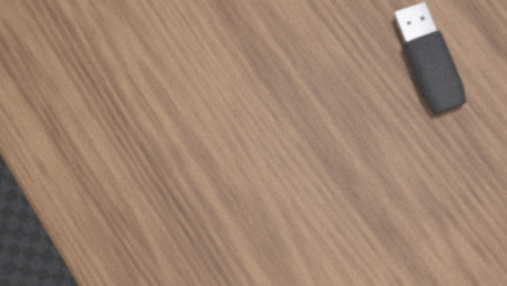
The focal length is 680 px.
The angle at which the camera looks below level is 79°.
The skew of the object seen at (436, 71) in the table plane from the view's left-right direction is 71°.
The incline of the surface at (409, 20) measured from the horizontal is 0°.
